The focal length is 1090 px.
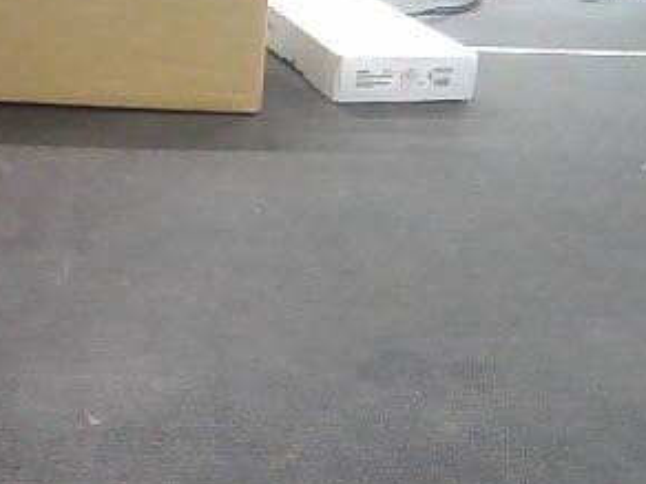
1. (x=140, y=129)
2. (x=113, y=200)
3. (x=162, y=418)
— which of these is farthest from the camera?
(x=140, y=129)

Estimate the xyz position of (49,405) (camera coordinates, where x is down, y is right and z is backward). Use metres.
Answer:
(0.073, -0.122, -0.475)

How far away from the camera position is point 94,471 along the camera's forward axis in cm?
43.1

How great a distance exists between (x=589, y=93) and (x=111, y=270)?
68.4 cm

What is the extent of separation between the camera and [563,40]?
4.720 ft

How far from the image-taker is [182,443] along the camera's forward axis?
45.8 centimetres

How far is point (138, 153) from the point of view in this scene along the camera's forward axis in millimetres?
853

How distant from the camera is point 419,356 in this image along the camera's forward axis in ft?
1.826

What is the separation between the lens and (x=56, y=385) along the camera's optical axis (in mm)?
493

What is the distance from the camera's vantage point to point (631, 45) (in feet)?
4.684

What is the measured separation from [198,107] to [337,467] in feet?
1.895

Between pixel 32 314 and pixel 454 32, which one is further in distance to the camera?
pixel 454 32

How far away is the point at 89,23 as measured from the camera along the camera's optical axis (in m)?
0.933

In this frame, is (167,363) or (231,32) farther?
(231,32)

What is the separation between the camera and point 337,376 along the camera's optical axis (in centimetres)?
52.7

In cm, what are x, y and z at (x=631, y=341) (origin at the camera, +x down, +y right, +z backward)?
(5.3, 15.9, -59.8)

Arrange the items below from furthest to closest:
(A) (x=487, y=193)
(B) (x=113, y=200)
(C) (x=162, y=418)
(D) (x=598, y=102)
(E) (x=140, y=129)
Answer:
(D) (x=598, y=102), (E) (x=140, y=129), (A) (x=487, y=193), (B) (x=113, y=200), (C) (x=162, y=418)

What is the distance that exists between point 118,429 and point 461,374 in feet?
0.572

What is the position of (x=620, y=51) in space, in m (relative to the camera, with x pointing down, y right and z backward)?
(-0.227, 0.351, -1.392)

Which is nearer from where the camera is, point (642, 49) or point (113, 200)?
point (113, 200)

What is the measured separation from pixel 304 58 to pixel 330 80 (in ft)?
0.291

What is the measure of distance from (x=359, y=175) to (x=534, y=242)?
0.159 m

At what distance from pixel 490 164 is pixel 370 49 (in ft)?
0.760
